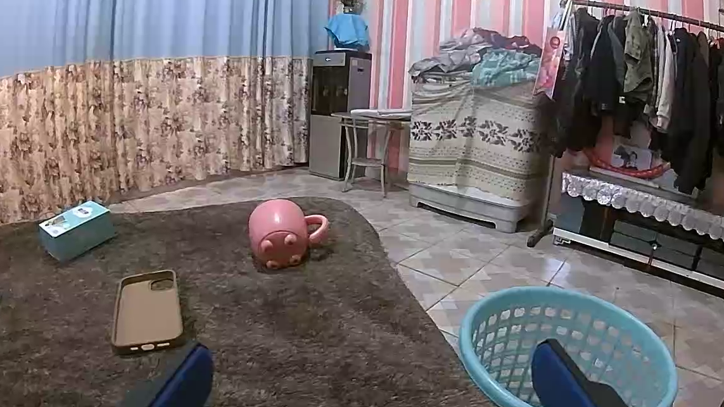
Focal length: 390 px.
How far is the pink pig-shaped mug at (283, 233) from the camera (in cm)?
50.7
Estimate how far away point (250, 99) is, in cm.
279.7
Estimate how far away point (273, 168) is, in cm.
313.6
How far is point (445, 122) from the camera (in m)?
2.163
